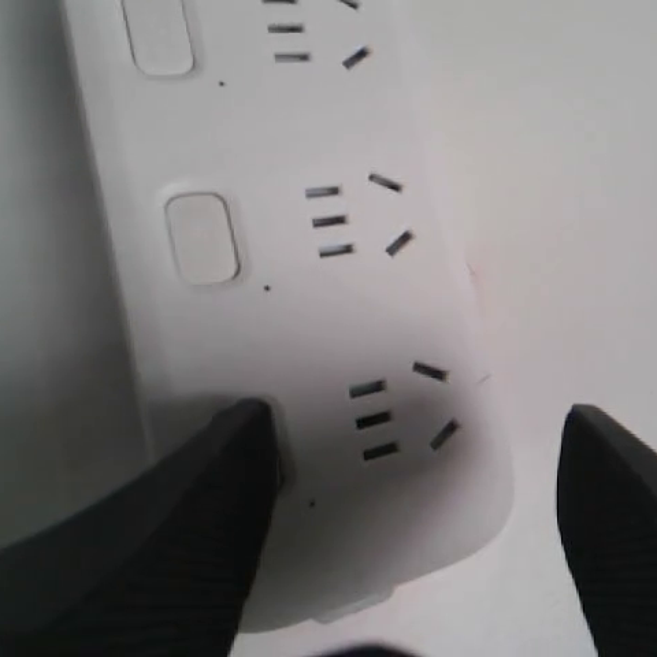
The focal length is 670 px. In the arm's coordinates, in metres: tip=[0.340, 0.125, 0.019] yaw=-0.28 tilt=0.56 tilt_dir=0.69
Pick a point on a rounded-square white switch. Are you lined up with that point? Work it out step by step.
Rounded-square white switch: at (204, 245)
Where the gripper would land: (408, 485)
Gap right in the image ≈ -0.038 m
Gap up in the image ≈ 0.042 m
Image right, in the arm's axes = (cos(yaw), sin(yaw)) = (cos(-0.28), sin(-0.28)) = (0.961, -0.276)
Image up, in the arm's axes = (-sin(yaw), cos(yaw)) = (0.276, 0.961)
Move = gap right * image right + gap up * image up = -0.038 * (0.961, -0.276) + 0.042 * (0.276, 0.961) = (-0.025, 0.051) m
Goal = tip + move = (0.340, 0.125) + (-0.025, 0.051) = (0.315, 0.176) m
Length of the move = sqrt((-0.025)^2 + 0.051^2) = 0.057 m
Lined up (within 0.02 m)? 0.057 >= 0.02, so no
